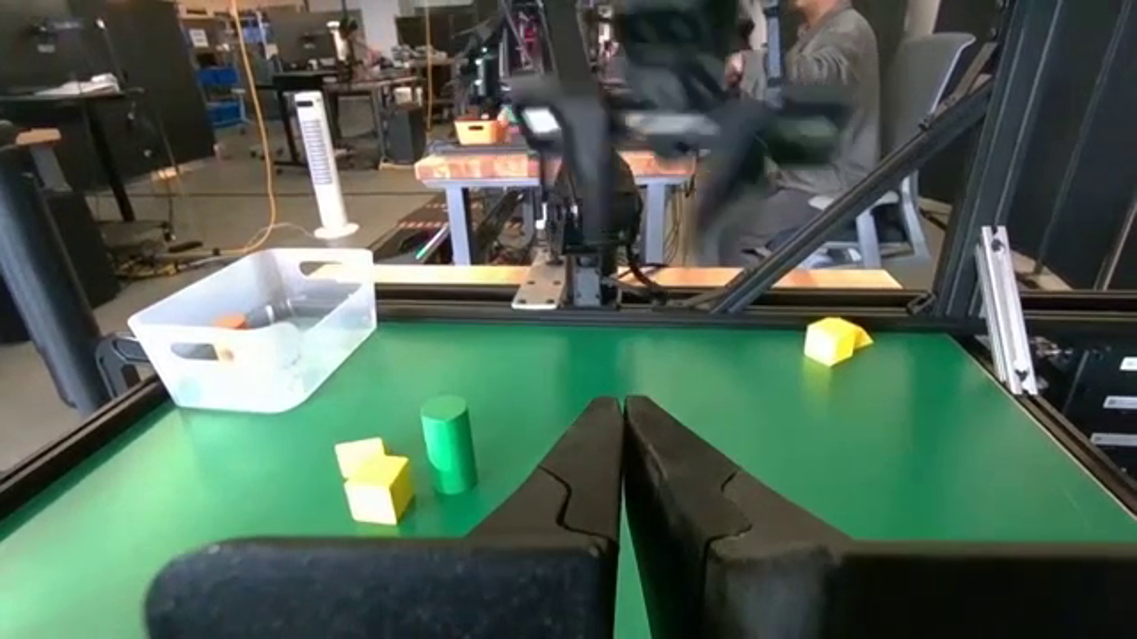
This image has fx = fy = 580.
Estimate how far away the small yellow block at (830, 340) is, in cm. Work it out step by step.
Real size ≈ 5.1 cm
Edge pixels: (805, 353), (857, 327)
Apparent size = √((857 - 805)² + (353 - 327)²) = 58 px
Distance from the camera = focal length · real size / apparent size = 580 · 5.1 / 58 = 51.0 cm
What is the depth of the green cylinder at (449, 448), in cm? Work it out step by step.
Real size ≈ 6.6 cm
Edge pixels: (441, 396), (456, 492)
Apparent size = √((456 - 441)² + (492 - 396)²) = 97 px
Distance from the camera = focal length · real size / apparent size = 580 · 6.6 / 97 = 39.5 cm
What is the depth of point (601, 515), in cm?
6.3
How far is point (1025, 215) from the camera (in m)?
2.75
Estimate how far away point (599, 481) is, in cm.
7.0
